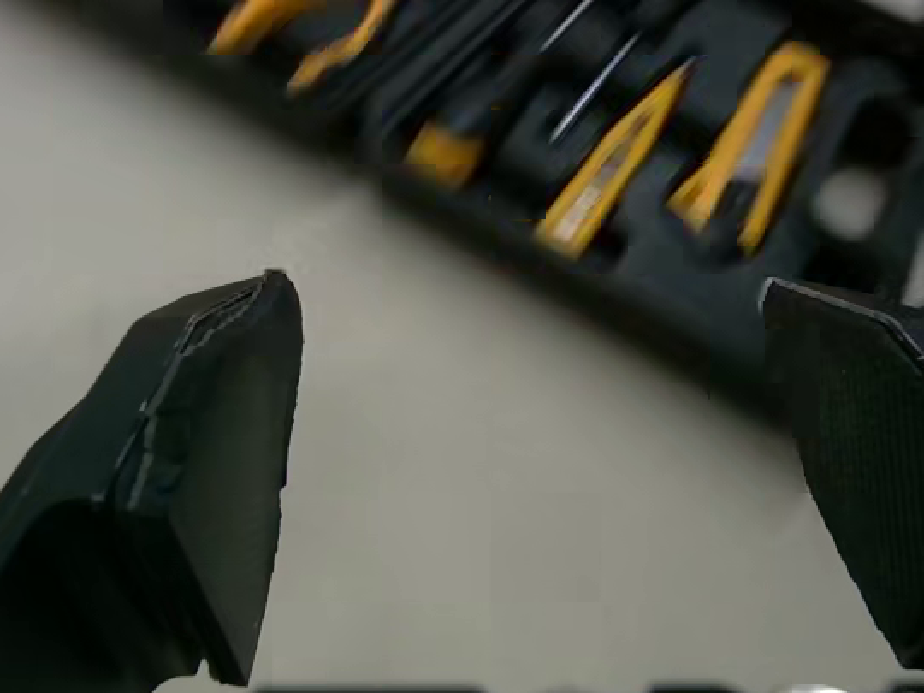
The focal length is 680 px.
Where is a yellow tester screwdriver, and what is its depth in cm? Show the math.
Location: (587, 201)
Edge pixels: (601, 140), (639, 167)
Size in the image = sqrt((639 - 601)^2 + (167 - 140)^2) = 47 px
Physical size ≈ 1.7 cm
Distance from the camera = focal length * physical size / size in the image = 680 * 1.7 / 47 = 24.6 cm
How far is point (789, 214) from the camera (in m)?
0.235
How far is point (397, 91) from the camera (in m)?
0.241
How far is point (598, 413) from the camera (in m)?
0.190
